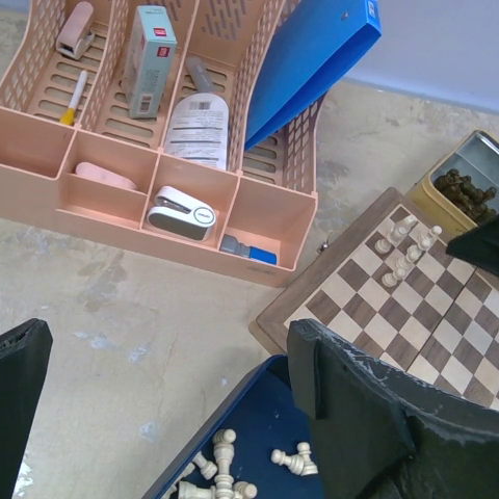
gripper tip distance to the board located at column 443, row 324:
445 millimetres.
